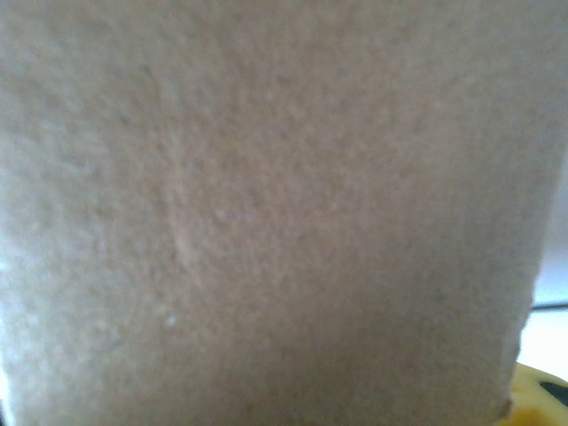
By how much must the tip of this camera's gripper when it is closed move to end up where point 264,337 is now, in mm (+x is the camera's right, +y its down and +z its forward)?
(-5, -16, -38)

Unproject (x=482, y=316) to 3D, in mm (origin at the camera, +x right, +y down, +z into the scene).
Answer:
(33, 17, 58)

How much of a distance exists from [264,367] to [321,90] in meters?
0.043

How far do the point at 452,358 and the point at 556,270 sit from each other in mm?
196

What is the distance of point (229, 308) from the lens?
0.175 feet

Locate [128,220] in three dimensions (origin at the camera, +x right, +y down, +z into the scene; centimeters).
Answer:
(-2.2, 0.1, 4.9)

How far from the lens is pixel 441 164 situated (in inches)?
2.09

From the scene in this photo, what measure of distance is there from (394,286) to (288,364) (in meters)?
0.021

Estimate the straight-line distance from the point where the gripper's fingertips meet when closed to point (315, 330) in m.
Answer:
0.041

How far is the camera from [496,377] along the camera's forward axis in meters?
0.062

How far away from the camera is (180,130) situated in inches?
1.89

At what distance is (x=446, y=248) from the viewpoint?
0.055m

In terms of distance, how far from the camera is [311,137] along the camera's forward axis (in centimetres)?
5.0

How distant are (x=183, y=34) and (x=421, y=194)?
41 millimetres

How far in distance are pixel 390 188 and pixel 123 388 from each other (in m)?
0.051

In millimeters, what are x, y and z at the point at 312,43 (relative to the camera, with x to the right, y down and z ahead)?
(4, -24, 48)

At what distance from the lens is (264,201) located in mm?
51

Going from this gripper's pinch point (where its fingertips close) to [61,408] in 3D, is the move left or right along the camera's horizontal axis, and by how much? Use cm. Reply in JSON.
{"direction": "left", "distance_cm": 3.6}

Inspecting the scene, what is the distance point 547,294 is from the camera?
8.29 inches

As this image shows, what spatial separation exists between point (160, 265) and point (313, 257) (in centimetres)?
2.3

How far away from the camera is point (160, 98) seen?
0.047 m
